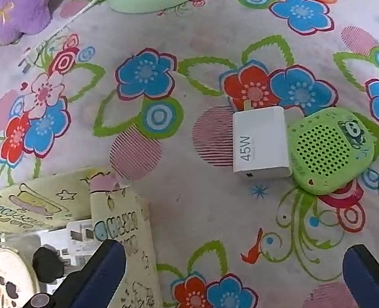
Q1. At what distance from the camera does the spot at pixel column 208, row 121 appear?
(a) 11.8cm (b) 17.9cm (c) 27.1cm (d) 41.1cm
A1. c

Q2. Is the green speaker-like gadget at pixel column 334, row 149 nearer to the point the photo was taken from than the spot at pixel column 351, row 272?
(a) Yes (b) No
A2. b

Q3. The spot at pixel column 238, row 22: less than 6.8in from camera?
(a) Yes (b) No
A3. b

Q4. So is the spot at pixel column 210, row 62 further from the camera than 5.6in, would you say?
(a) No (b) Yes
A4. b

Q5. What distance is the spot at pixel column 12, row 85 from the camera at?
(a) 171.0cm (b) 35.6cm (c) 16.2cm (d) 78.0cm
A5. b

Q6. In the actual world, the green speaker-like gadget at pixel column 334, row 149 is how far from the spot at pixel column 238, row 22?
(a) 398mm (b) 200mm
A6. b

